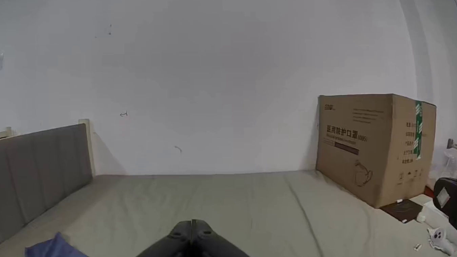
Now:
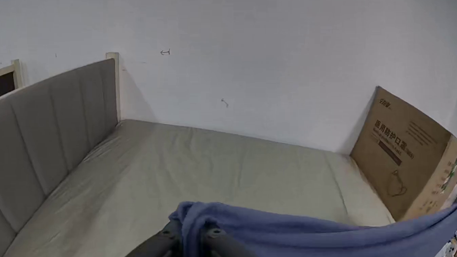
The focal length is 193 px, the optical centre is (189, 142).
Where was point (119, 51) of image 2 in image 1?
[89, 118]
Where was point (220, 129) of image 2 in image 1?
[180, 172]
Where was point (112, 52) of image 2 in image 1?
[84, 119]
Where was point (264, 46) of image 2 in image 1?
[200, 93]
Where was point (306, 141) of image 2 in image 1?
[263, 166]
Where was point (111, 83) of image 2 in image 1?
[83, 142]
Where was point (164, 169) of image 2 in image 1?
[123, 204]
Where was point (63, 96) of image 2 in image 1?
[42, 147]
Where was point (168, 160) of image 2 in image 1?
[128, 198]
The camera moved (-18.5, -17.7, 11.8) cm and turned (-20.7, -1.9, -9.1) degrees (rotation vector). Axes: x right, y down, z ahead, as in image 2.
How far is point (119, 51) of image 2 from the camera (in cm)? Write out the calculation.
In image 1: (89, 118)
Lens distortion: too large to triangulate
Depth ≈ 90.7 cm
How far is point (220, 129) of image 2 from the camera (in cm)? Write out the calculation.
In image 1: (180, 172)
Lens distortion: small
Without the rotation = (180, 172) rotated by (20.7, 1.9, 9.1) degrees = (187, 100)
Shift in x = 187 - 220 = -33 px
Pixels from centre = 187 - 189 = -2 px
Depth = (focal length · move right - pixels from centre · move ahead) / shift = (193 · (-18.5) - (-2) · 11.8) / (-33) = (-3570.5 - (-23.6)) / (-33) = -3546.9 / (-33) = 107.5 cm
